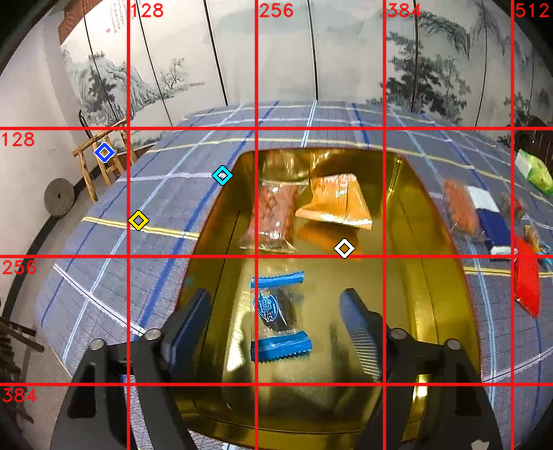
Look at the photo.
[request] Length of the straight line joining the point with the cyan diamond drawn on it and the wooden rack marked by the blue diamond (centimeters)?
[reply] roughly 114.7 centimetres
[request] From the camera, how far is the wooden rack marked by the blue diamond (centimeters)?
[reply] roughly 85.8 centimetres
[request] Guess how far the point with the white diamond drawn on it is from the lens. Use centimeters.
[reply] roughly 17.9 centimetres
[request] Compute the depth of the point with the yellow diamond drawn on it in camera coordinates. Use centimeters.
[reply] roughly 24.3 centimetres
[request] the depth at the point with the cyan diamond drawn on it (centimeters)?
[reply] roughly 27.9 centimetres
